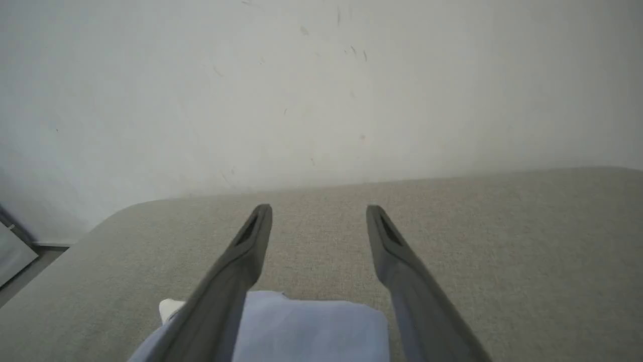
the point at x=95, y=47 camera range:
54.2 cm
the point at x=578, y=250 camera range:
23.5 cm
the point at x=222, y=327 camera range:
6.2 cm
the point at x=228, y=233 camera range:
38.9 cm
the point at x=313, y=269 camera range:
28.9 cm
the point at x=50, y=206 camera range:
101.3 cm
distance camera to the point at x=568, y=209:
28.3 cm
